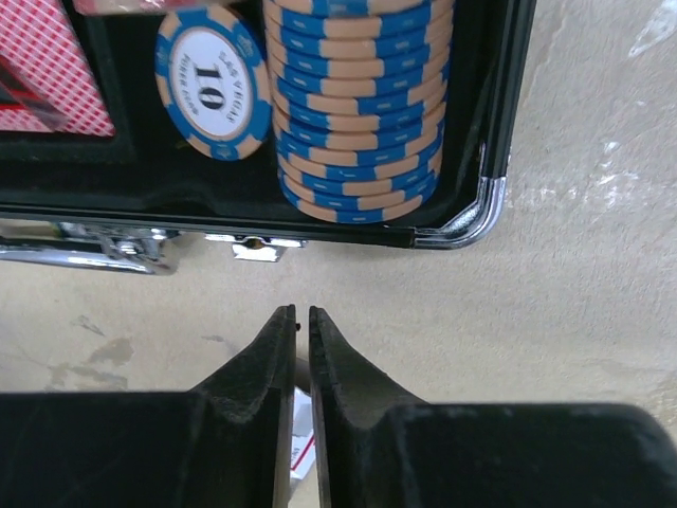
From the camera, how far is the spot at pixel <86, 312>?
The camera is 8.0 inches from the spot at pixel <86, 312>.

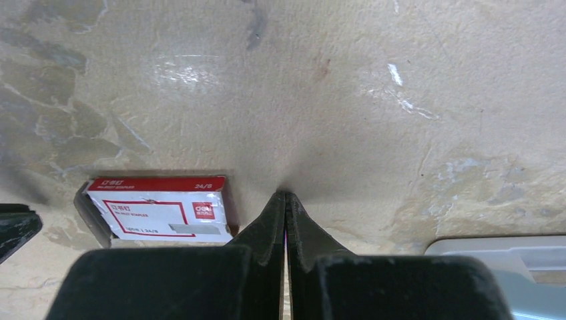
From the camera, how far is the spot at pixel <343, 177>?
The camera is 5.5 inches from the spot at pixel <343, 177>.

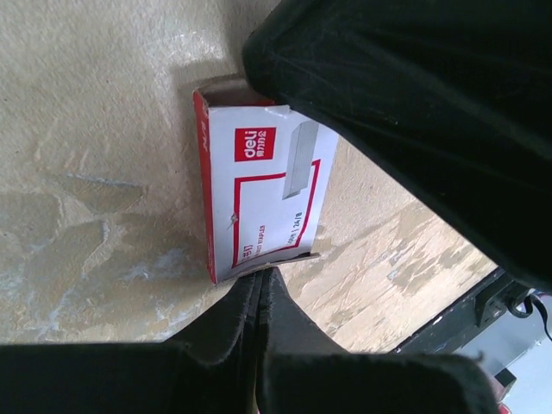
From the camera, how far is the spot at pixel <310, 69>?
The camera is 2.8 inches from the spot at pixel <310, 69>.

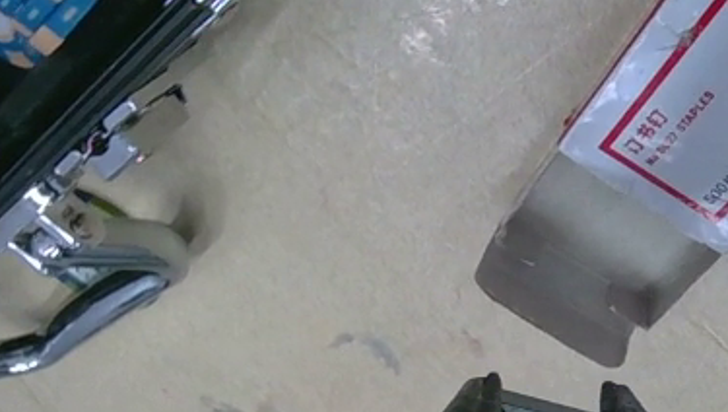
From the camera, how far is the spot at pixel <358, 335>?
The camera is 8.9 inches from the spot at pixel <358, 335>.

